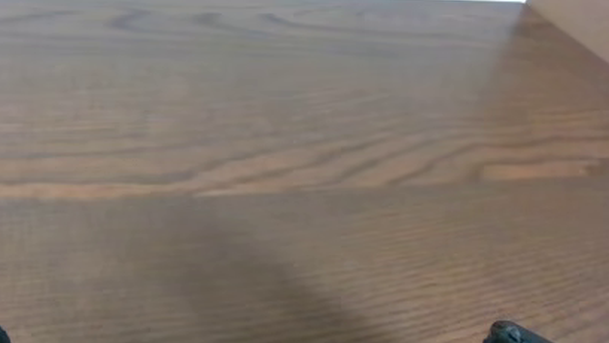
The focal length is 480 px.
The spot at (x=305, y=301) appears at a camera distance of 27.4 centimetres.
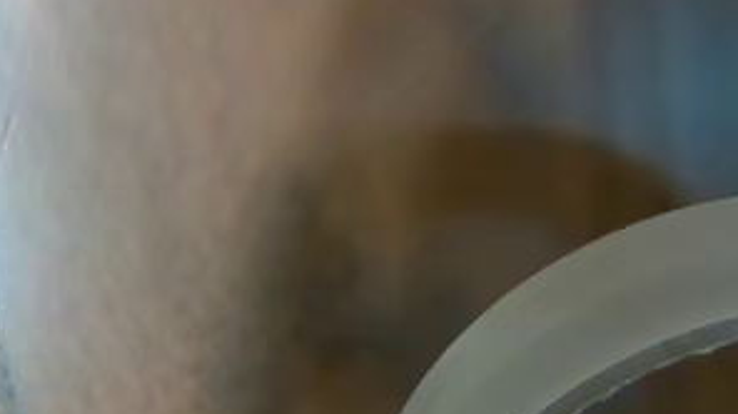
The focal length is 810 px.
The spot at (x=572, y=250) appears at a camera distance of 10.4 centimetres.
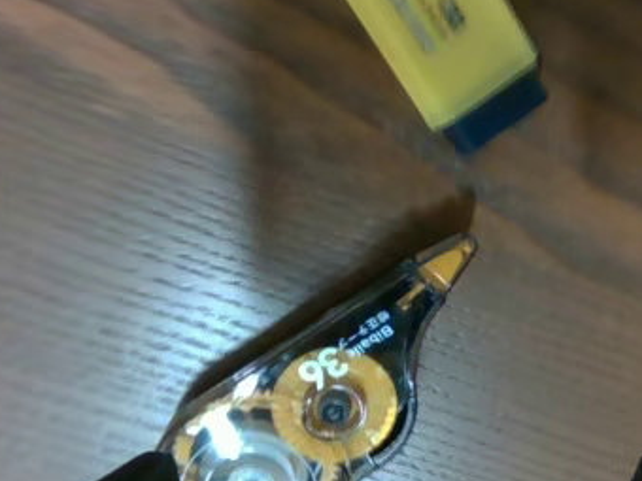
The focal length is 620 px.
The spot at (x=582, y=49) appears at a camera distance of 12.8 centimetres.
